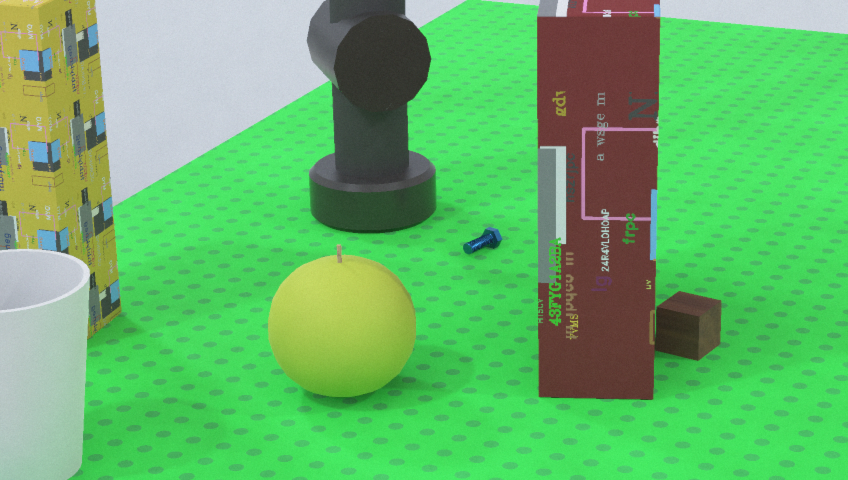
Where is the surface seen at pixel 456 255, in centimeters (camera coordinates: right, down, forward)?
(2.1, 1.0, 132.7)

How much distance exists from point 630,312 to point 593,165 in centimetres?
8.6

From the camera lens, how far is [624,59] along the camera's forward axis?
1049mm

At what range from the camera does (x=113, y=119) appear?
149.19 inches

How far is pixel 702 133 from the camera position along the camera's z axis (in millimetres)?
1551

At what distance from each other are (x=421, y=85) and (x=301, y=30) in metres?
2.355

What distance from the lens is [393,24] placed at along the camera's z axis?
1.324 meters

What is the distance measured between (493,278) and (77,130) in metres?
0.283

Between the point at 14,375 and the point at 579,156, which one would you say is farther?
the point at 579,156

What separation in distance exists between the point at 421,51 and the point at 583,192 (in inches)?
11.40

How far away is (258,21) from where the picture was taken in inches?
144.82

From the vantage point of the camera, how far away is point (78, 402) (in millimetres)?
1039

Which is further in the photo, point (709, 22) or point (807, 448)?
point (709, 22)

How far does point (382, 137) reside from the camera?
1361mm

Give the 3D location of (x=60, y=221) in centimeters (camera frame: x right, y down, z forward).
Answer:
(-20.9, -1.1, 116.8)

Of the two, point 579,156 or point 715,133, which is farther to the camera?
point 715,133

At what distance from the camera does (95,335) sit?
1220mm
